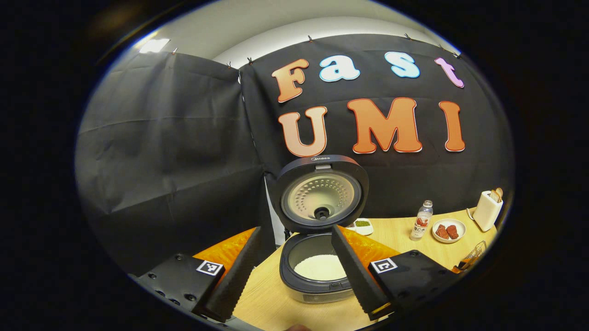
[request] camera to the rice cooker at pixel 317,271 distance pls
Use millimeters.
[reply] about 315 mm
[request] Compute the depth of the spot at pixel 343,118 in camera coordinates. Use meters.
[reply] about 0.71 m
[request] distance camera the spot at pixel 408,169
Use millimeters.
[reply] about 575 mm
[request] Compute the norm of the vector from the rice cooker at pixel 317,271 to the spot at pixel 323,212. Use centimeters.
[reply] about 21 cm
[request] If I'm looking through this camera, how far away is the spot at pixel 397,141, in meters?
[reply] about 0.58 m
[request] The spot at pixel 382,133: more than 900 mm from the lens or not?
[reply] nope
